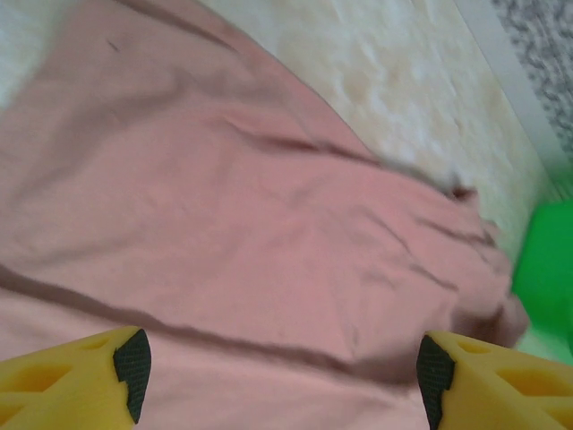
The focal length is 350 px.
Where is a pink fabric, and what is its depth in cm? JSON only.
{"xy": [190, 199], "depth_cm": 26.0}
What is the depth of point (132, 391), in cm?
8.5
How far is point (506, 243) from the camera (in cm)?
52.4
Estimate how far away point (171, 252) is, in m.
0.25
